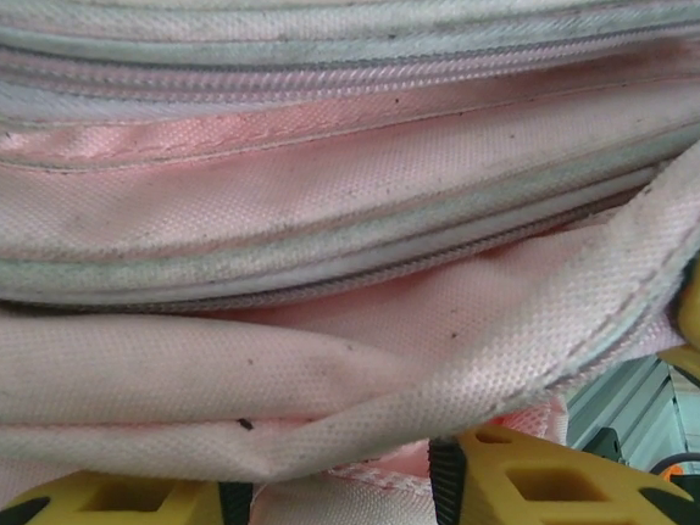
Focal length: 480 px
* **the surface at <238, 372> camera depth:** 6.1 cm
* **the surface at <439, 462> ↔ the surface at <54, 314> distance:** 6.8 cm
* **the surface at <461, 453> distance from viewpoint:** 7.4 cm
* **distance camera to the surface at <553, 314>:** 6.1 cm
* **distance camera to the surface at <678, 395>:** 62.0 cm
